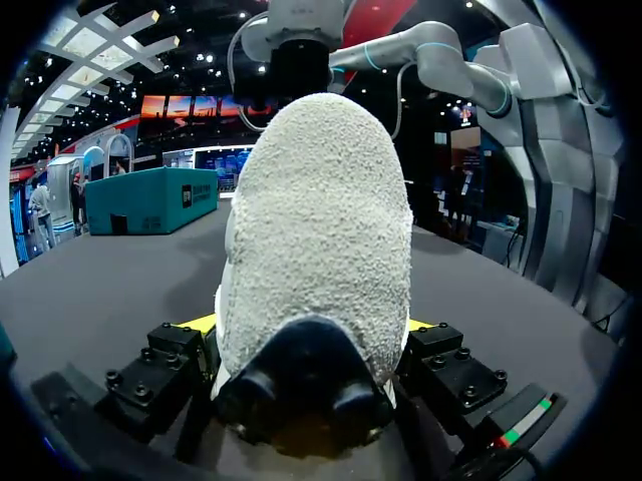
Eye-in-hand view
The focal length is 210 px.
[request] In this image, which is closer: point 153,119 or point 353,106? Use a full sentence.
[reply] For point 153,119 versus point 353,106, closer to the camera is point 353,106.
[request] camera to point 396,249 distance pls
Use a full sentence.
[reply] The distance between the lens and point 396,249 is 6.5 centimetres.
[request] Determine the distance from point 396,249 to point 153,119. Use a full sentence.
[reply] Point 153,119 lies at a distance from point 396,249 of about 634.4 centimetres.
[request] I need the actual distance from point 457,299 to point 355,282, not the on-screen one. Use a full sentence.
[reply] As the crow flies, point 457,299 to point 355,282 is 19.0 centimetres.
